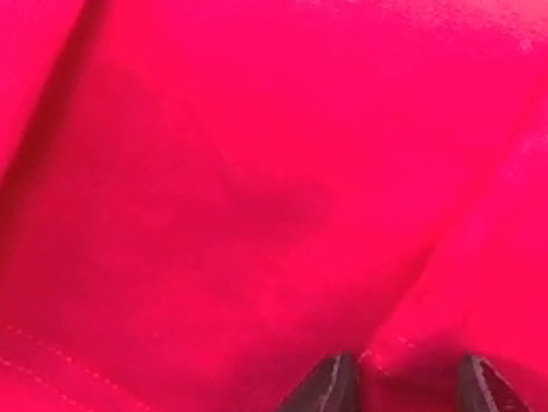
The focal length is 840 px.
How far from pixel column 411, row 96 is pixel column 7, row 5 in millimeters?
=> 64
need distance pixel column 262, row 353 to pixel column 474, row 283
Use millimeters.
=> 42
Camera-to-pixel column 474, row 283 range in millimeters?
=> 135
